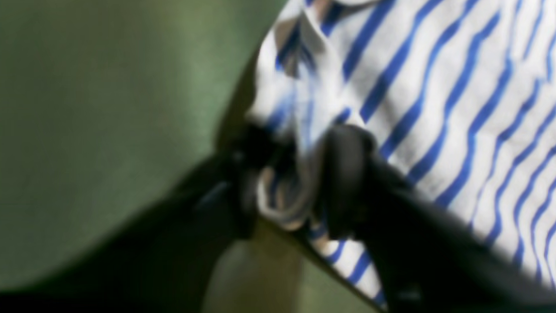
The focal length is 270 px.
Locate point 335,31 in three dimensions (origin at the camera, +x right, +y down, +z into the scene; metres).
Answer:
(0.027, -0.059, 0.127)

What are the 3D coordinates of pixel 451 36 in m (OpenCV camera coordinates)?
(0.093, -0.064, 0.140)

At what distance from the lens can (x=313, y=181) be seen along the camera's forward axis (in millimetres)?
101

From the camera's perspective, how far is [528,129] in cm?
14.5

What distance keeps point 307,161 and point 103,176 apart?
7.6cm

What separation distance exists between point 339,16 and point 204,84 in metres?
0.070

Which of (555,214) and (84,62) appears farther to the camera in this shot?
(555,214)

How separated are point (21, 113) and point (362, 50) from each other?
137 mm

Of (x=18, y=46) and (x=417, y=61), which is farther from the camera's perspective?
(x=417, y=61)

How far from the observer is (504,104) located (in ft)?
0.464

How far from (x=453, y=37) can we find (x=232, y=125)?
0.413 ft

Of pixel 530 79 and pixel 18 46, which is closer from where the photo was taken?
pixel 18 46

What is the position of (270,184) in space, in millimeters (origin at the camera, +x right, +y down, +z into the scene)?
(-3, 11, 108)

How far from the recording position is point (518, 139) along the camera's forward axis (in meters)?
0.145

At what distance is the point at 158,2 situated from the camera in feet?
0.373

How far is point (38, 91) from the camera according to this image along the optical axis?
0.102 meters

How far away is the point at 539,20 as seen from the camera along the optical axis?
15.0cm

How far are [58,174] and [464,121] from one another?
183mm

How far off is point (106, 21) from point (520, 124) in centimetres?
20.8

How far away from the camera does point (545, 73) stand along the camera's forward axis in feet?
0.481

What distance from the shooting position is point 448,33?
5.49 inches
